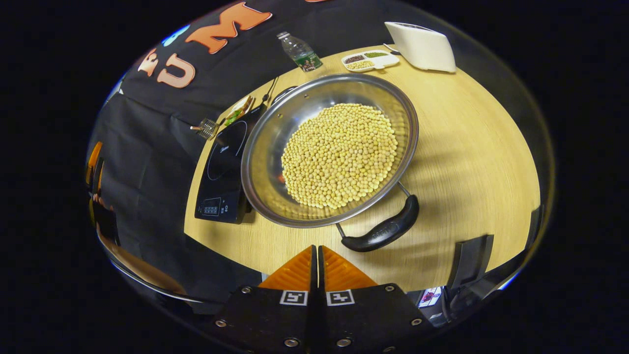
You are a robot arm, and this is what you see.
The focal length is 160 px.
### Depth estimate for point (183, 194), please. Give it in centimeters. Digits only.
73.6

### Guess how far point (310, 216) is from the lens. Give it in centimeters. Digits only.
18.7

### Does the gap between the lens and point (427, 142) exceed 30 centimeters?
no

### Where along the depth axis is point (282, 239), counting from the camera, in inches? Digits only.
9.3

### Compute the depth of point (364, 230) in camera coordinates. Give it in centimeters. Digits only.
18.4

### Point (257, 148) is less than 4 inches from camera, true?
no

